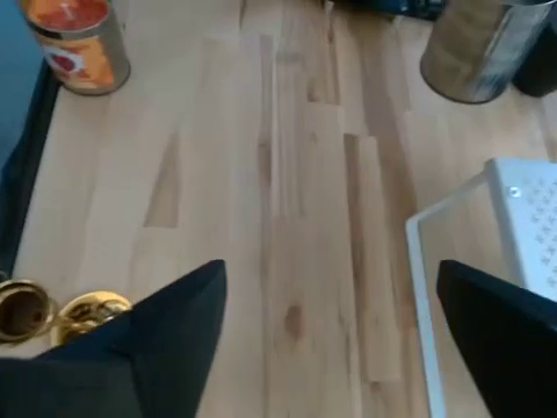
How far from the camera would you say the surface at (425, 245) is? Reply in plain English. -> Around 16.7 inches.
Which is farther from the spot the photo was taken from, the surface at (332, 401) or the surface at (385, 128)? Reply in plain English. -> The surface at (385, 128) is the more distant one.
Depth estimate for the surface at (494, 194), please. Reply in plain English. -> Somewhere near 11.2 inches.
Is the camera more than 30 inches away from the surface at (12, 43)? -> No.
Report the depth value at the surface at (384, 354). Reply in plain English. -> 14.6 inches.
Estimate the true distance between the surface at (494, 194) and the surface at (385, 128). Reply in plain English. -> Somewhere around 8.3 inches.
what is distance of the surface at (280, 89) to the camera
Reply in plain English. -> I'd estimate 18.2 inches.
